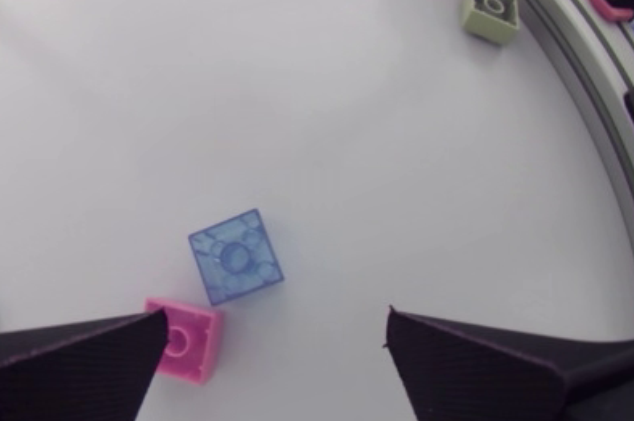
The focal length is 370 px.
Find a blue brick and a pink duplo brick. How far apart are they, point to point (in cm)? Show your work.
Blue brick: pixel (238, 267), depth ~ 14.6 cm
Pink duplo brick: pixel (197, 323), depth ~ 14.6 cm
Gap across the image ~ 3.0 cm
Depth gap = 14.6 - 14.6 = 0.0 cm
Distance = sqrt(gap across the image**2 + depth gap**2) = sqrt(3.0**2 + 0.0**2) = 3.0 cm
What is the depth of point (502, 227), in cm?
15.9
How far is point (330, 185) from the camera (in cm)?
17.0
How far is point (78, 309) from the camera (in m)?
0.17
